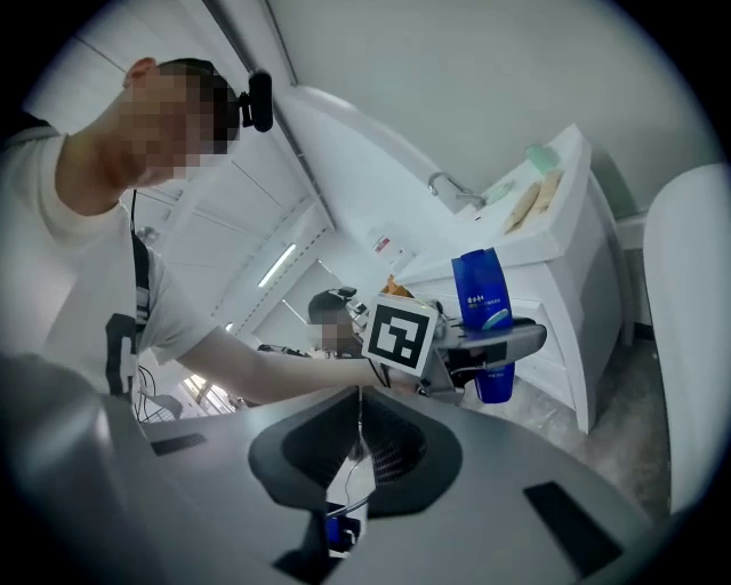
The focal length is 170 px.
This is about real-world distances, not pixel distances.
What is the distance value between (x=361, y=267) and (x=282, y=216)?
240.3 cm

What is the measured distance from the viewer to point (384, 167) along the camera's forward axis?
104.4 centimetres

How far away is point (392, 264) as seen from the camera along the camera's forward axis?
1.983 meters

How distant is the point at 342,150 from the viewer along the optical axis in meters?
1.215

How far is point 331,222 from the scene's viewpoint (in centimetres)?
431.7

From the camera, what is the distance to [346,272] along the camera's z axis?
4.768 metres

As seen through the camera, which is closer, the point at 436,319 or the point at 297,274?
the point at 436,319

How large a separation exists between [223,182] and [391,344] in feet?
8.244

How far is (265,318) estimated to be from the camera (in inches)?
202.55

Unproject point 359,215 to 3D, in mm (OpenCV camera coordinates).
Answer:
(-69, -1232, 2411)

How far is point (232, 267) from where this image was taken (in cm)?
279.8

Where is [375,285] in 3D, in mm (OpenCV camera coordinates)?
(309, -369, 4700)

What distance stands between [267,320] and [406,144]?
5661 mm

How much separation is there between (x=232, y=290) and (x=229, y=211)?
1991mm

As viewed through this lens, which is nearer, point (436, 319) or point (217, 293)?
point (436, 319)

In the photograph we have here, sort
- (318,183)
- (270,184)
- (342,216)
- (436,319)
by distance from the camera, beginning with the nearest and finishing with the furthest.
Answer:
1. (436,319)
2. (270,184)
3. (318,183)
4. (342,216)

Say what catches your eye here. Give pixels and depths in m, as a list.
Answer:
- bottle [483, 306]: 0.165 m

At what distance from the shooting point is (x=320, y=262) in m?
4.829
